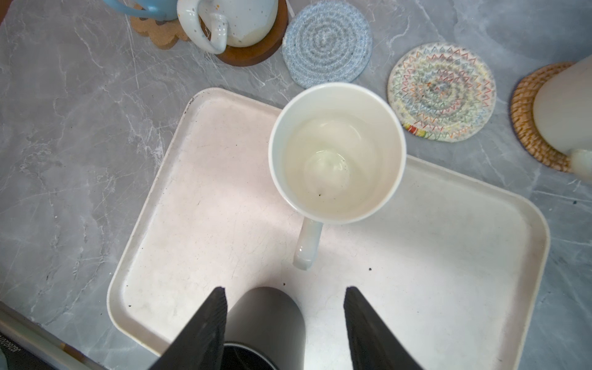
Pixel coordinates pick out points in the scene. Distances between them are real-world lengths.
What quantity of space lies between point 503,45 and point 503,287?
9.23 inches

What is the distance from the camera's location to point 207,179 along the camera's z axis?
0.794ft

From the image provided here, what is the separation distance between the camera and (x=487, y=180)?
209mm

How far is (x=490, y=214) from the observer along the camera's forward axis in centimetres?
20.1

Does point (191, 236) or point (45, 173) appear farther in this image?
point (45, 173)

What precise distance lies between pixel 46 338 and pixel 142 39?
372 mm

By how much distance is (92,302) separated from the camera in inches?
9.53

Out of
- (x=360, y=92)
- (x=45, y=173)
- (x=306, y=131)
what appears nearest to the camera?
(x=360, y=92)

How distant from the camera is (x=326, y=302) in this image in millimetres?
209

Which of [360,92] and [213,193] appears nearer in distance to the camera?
[360,92]

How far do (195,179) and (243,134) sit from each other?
74 millimetres

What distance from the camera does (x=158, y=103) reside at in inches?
10.50

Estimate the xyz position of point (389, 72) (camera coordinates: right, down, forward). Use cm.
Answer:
(11.5, -11.4, 23.7)

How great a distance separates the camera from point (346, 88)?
13.0 centimetres

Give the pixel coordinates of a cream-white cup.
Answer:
(336, 153)

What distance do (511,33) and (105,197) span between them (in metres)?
0.501

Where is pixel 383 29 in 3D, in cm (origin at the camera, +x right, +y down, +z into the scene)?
(11.1, -16.5, 24.5)

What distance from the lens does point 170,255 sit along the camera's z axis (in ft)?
0.771

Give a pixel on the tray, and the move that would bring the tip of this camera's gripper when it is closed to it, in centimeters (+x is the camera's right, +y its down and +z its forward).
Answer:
[179,256], offset (-12.2, 3.1, 13.9)
